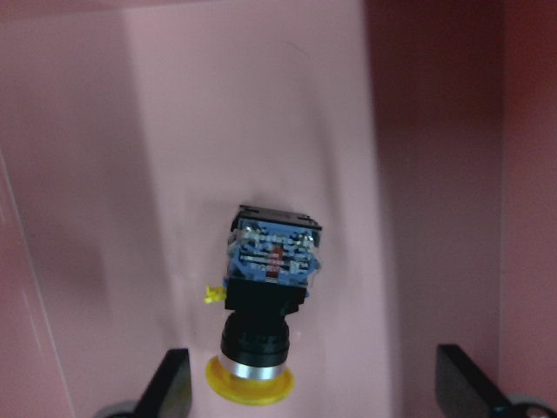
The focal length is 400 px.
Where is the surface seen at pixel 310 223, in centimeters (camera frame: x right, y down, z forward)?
(1.2, 0.5, 15.6)

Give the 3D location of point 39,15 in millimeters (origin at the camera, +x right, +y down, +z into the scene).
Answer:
(-92, -75, 153)

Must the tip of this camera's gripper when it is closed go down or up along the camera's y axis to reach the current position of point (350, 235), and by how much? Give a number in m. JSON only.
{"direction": "up", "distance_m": 0.046}

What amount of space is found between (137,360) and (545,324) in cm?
18.7

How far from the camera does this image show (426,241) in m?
0.186

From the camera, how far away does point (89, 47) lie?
0.519 feet

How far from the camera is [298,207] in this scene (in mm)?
179

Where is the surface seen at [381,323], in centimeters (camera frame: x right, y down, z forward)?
(4.9, 5.4, 19.3)

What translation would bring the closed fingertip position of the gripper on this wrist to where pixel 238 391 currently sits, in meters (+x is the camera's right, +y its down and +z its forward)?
(-0.028, 0.012, -0.005)

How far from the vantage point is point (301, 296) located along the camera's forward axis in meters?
0.151

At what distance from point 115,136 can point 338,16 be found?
0.340 feet

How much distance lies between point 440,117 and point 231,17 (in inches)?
3.84

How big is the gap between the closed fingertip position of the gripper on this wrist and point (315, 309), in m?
0.032

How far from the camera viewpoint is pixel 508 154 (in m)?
0.180

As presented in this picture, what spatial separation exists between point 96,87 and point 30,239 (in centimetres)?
7.0

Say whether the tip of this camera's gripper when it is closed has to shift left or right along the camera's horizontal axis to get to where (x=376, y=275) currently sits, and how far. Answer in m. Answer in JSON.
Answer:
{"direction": "right", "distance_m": 0.033}

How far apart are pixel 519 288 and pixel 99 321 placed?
194mm

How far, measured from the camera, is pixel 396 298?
19.1cm

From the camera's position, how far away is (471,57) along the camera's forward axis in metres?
0.171

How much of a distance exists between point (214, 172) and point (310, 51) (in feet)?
0.210

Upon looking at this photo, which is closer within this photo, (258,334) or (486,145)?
(258,334)

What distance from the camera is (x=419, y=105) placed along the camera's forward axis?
0.568 feet

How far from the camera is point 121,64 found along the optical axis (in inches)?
6.35

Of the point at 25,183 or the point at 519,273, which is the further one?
the point at 519,273

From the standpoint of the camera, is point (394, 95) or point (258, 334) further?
point (394, 95)
